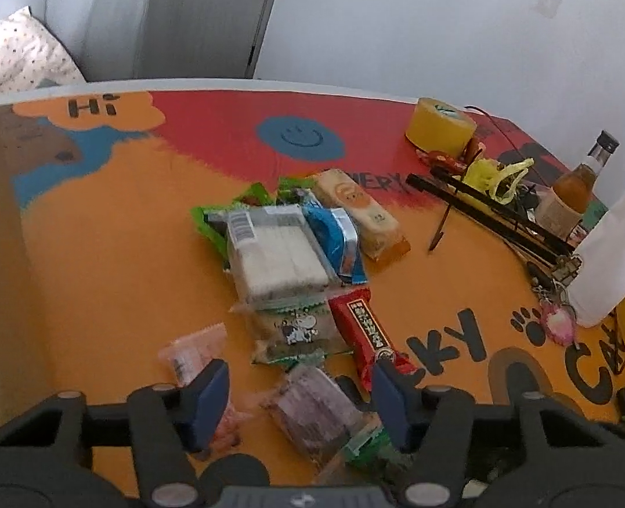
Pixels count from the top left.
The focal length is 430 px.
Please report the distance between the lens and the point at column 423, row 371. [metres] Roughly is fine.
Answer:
0.28
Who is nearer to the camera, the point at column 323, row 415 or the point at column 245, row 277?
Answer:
point at column 323, row 415
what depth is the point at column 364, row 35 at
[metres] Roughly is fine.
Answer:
1.24
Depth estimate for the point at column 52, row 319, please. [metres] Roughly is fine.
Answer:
0.22
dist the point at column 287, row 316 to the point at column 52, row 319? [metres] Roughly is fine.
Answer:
0.14
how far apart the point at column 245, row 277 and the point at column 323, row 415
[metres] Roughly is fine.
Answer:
0.09
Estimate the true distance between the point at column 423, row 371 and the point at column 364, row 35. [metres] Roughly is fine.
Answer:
1.24
